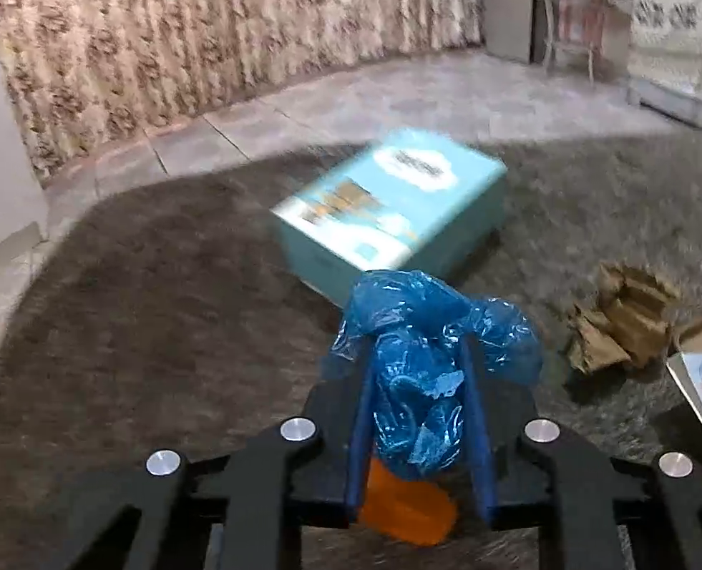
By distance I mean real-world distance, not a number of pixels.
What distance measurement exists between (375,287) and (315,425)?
5.6 centimetres

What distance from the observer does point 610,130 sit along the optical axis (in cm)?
149.6

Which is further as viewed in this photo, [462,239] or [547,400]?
[462,239]

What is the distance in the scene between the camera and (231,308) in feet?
0.78

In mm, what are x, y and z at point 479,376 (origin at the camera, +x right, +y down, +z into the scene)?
(27, 20, 91)

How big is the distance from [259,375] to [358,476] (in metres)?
0.14

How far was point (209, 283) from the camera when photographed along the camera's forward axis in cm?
25.3

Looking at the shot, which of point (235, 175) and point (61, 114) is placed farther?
point (61, 114)

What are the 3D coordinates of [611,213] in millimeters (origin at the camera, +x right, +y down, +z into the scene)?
(170, -45, 251)

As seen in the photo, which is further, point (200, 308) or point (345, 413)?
point (200, 308)

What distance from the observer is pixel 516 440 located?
7.3 centimetres

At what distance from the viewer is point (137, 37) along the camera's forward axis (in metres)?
1.63

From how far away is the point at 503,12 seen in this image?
2211mm

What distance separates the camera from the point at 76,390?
0.20 metres

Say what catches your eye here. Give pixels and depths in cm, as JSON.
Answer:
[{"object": "teal box", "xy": [390, 210], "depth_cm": 21.2}, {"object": "brown rug", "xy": [147, 328], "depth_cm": 23.3}, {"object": "crumpled blue plastic bag", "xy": [429, 357], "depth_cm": 11.0}, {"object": "orange scrap", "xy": [408, 507], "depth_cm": 13.3}]

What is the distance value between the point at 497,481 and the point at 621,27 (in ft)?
8.58

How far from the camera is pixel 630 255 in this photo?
226 millimetres

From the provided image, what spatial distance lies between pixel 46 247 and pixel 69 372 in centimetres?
145.9
